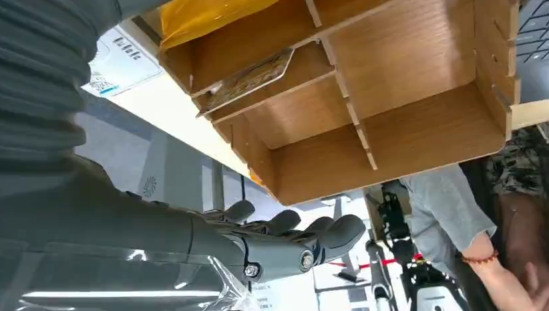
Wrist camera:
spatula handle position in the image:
Not visible.
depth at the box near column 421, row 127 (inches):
9.5
